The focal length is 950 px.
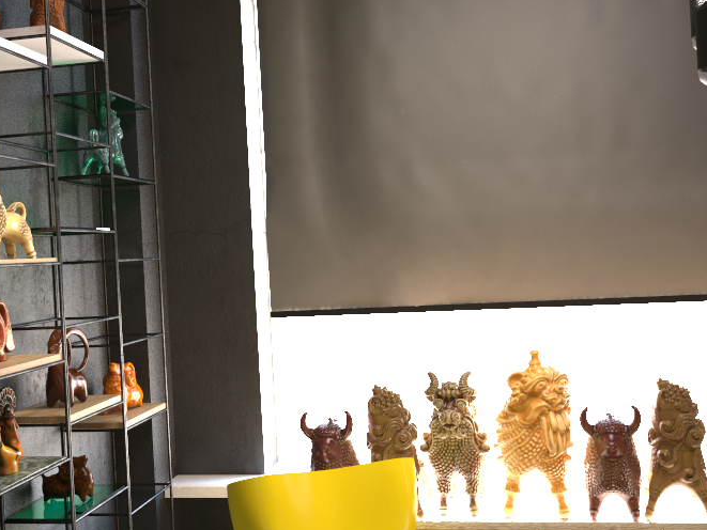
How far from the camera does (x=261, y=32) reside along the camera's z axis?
4435mm

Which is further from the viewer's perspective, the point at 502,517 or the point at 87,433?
the point at 87,433

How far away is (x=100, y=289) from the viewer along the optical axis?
13.7 feet

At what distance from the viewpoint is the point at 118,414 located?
393 cm

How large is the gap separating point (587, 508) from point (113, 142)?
8.04ft

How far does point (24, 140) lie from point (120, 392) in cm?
110

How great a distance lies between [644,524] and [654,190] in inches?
56.4

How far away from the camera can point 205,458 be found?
14.8 feet

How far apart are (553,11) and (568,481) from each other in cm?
206

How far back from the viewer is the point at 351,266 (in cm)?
439

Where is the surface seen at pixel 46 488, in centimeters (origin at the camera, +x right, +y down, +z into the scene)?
(-114, 83, 345)

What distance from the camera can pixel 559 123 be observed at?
424 cm

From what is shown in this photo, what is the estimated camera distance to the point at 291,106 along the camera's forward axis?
4.41m

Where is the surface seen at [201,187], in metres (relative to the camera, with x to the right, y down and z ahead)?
(-0.73, -0.37, 4.48)

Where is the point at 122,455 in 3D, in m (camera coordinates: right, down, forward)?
(-1.05, 0.87, 4.25)

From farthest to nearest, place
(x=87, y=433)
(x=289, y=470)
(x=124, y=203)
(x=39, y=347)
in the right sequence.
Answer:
(x=289, y=470), (x=124, y=203), (x=87, y=433), (x=39, y=347)

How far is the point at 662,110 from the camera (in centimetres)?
418

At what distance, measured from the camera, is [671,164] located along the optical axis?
4.18m

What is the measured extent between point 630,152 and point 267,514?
7.56 ft

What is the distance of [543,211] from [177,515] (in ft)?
7.32

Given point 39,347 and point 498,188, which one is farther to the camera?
point 498,188

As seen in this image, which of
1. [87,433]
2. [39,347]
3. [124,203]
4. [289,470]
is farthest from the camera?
[289,470]

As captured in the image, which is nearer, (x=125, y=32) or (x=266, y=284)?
(x=125, y=32)
